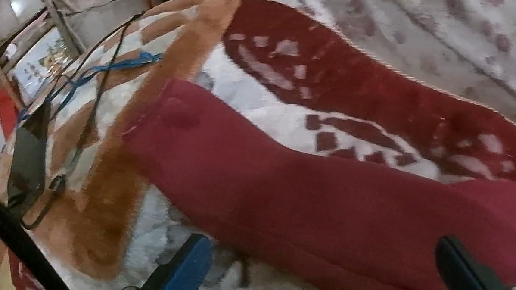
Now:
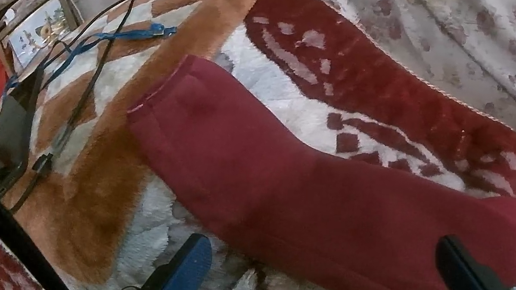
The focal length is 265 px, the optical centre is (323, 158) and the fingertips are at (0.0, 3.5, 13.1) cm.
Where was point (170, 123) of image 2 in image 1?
[160, 139]
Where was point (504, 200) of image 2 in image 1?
[480, 183]
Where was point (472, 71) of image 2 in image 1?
[447, 58]
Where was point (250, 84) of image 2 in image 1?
[229, 98]
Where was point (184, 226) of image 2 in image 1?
[181, 227]
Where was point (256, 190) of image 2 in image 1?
[242, 192]
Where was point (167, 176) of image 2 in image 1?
[162, 185]
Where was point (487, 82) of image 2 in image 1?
[464, 67]
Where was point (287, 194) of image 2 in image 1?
[271, 193]
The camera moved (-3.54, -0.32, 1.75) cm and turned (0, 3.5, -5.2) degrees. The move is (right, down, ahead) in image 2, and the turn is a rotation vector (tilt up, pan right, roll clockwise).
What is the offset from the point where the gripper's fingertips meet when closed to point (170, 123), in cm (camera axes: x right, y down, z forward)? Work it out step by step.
In image 1: (160, 139)
Lens distortion: too large to triangulate
Depth ~ 15.2 cm
Right of the camera ~ -10.1 cm
Down from the camera ~ -2.3 cm
Offset = (right, down, depth) - fingertips = (-10.1, -2.3, 15.2) - (0.0, 3.5, 13.1) = (-10.1, -5.8, 2.1) cm
If I closed now, would that point be between the fingertips? no
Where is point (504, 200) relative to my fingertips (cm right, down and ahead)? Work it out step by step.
In image 1: (480, 183)
Lens distortion: too large to triangulate
Depth ~ 16.7 cm
Right of the camera ~ 13.8 cm
Down from the camera ~ 3.2 cm
Offset = (right, down, depth) - fingertips = (13.8, 3.2, 16.7) - (0.0, 3.5, 13.1) = (13.8, -0.3, 3.6) cm
If I closed now, would that point be between the fingertips? no
